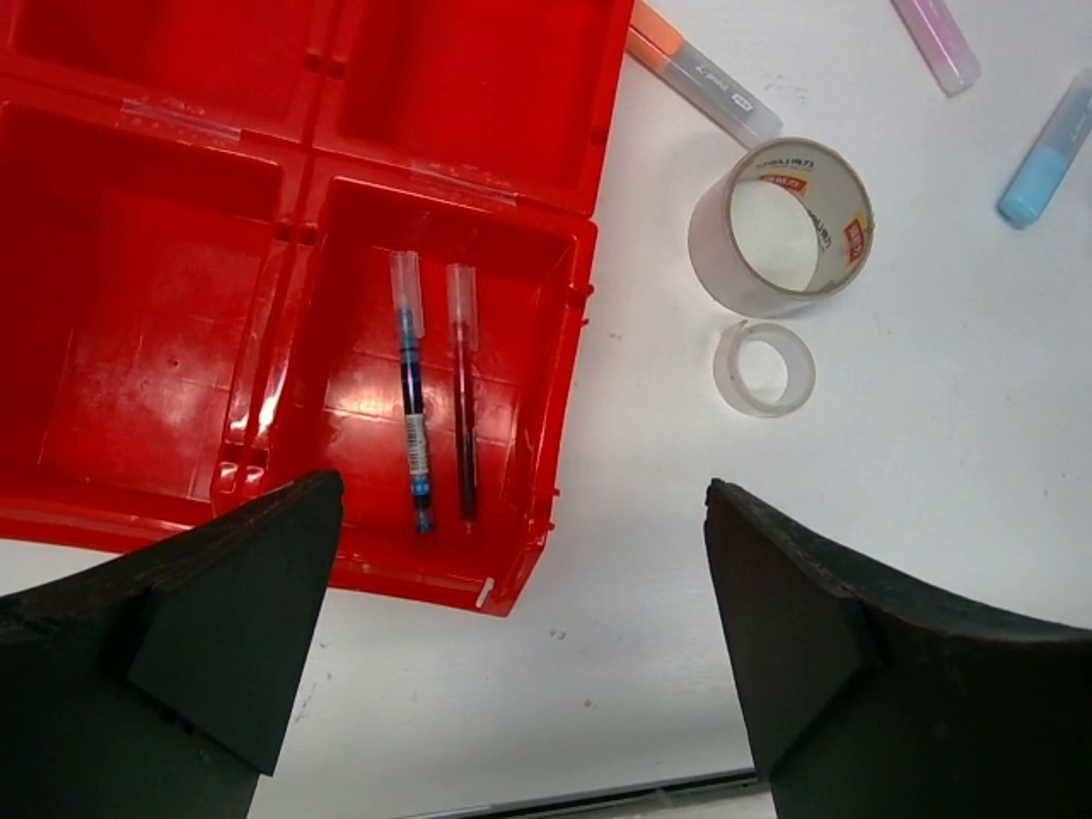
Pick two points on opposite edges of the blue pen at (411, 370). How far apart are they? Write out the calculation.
Actual size ≈ 14.0 cm
Opposite edges: (403, 253), (422, 532)
Size in the image = √((422 - 403)² + (532 - 253)²) = 280 px
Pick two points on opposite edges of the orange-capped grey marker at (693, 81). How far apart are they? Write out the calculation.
Actual size ≈ 2.4 cm
Opposite edges: (681, 97), (711, 62)
Size in the image = √((711 - 681)² + (97 - 62)²) = 46 px
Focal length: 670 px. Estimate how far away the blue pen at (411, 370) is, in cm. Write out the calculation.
Distance = focal length · actual size / size in the image = 670 · 14.0 / 280 = 33.5 cm
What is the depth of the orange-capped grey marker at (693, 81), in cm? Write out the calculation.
Distance = focal length · actual size / size in the image = 670 · 2.4 / 46 = 35.0 cm
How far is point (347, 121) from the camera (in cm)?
27.8
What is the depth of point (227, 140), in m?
0.260
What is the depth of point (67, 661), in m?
0.066
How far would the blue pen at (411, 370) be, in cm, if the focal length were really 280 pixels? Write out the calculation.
Distance = focal length · actual size / size in the image = 280 · 14.0 / 280 = 14.0 cm
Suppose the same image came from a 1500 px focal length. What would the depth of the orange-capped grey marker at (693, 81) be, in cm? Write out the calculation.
Distance = focal length · actual size / size in the image = 1500 · 2.4 / 46 = 78.3 cm
